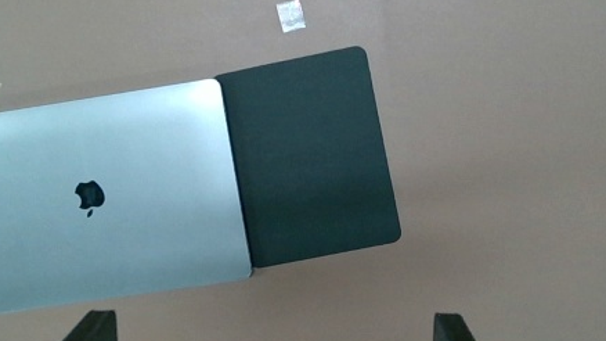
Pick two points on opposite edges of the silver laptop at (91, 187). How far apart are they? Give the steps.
True size ~ 20.6 cm
Opposite edges: (78, 100), (109, 296)
Size in pixels = sqrt((109 - 78)**2 + (296 - 100)**2) = 198 px
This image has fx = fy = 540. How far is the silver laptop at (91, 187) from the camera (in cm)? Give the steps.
Depth = focal length * true size / size in pixels = 540 * 20.6 / 198 = 56.2 cm
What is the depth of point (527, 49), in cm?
54.0
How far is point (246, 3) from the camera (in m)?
0.55
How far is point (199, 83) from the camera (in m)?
0.54
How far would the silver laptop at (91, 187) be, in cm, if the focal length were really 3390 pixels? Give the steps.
Depth = focal length * true size / size in pixels = 3390 * 20.6 / 198 = 352.7 cm
